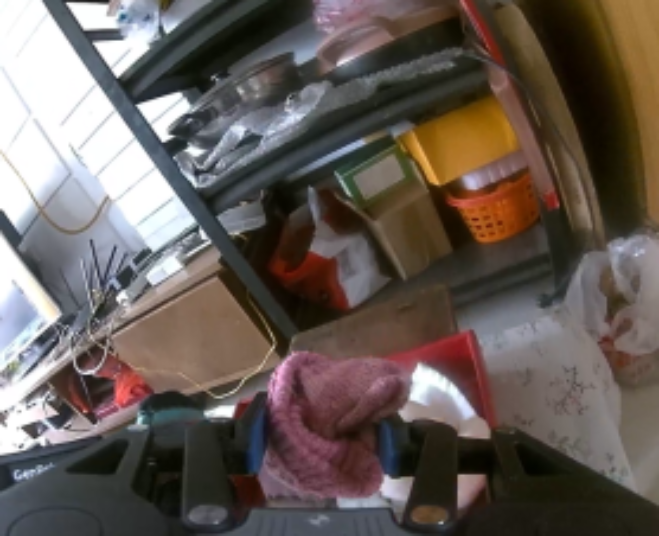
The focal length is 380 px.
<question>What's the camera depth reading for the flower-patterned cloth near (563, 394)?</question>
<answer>11.4 inches</answer>
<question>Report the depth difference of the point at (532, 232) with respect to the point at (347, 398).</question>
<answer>23.0 inches</answer>
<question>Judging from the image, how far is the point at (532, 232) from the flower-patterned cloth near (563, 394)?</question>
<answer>19.3 inches</answer>
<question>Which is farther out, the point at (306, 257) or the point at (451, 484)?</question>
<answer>the point at (306, 257)</answer>
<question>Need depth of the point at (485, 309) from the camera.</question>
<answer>27.6 inches</answer>
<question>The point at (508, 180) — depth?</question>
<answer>26.7 inches</answer>
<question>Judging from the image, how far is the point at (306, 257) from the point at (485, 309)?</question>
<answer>14.4 inches</answer>
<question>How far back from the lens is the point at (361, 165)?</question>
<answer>28.3 inches</answer>
